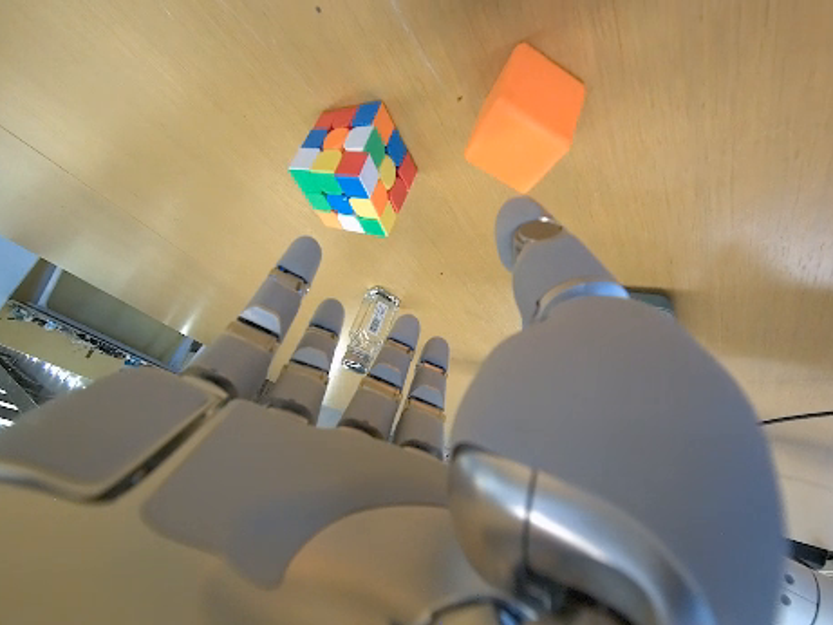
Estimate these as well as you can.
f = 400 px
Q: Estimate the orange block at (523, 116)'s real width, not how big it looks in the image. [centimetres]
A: roughly 4.6 centimetres
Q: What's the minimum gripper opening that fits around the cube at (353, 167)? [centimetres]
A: roughly 7.7 centimetres
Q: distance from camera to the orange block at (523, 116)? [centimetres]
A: roughly 19.3 centimetres
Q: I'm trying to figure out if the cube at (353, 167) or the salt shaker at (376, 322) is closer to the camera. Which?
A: the cube
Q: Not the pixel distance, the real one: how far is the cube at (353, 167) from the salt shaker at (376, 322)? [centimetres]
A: roughly 26.2 centimetres
